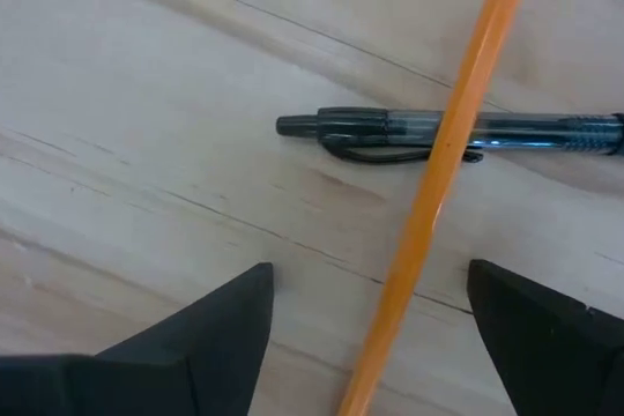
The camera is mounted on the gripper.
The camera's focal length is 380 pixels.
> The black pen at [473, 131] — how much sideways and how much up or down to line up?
The lateral and vertical move bringing the gripper in line with the black pen at [473, 131] is 2.6 cm right and 4.0 cm up.
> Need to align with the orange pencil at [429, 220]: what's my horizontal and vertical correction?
Getting the TCP in line with the orange pencil at [429, 220] takes 1.3 cm right and 2.0 cm up.
